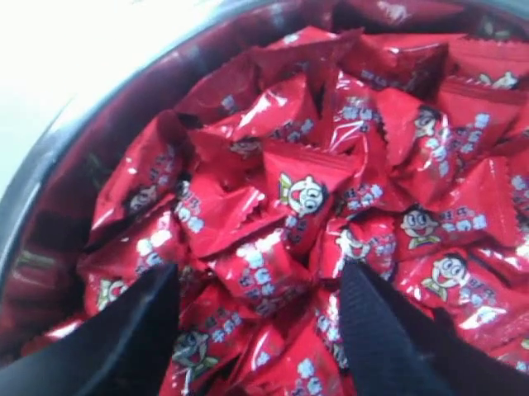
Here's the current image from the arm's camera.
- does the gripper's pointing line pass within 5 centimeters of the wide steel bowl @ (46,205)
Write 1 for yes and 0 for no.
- 0
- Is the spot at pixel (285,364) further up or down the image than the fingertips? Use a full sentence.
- In the image, the spot at pixel (285,364) appears further down.
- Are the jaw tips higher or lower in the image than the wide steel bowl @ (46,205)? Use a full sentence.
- The jaw tips are lower in the image.
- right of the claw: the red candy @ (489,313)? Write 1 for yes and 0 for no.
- 1
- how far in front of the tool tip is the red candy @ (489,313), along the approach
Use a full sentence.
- Ignoring sideways offset, the red candy @ (489,313) is ahead of the fingertips along the gripper's axis by 0.6 centimeters.
